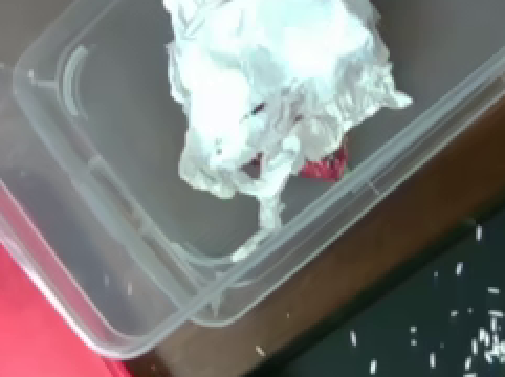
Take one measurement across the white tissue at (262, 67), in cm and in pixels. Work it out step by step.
Real size: about 10.0 cm
Edge pixels: (177, 100), (375, 25)
Apparent size = sqrt((375 - 177)^2 + (100 - 25)^2) = 212 px
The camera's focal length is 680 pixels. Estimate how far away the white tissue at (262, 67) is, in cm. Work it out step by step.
Depth = focal length * real size / apparent size = 680 * 10.0 / 212 = 32.1 cm
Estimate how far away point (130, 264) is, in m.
0.334
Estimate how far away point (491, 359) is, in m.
0.338
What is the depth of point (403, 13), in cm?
35.1
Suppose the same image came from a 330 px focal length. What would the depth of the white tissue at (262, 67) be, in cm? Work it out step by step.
Depth = focal length * real size / apparent size = 330 * 10.0 / 212 = 15.6 cm
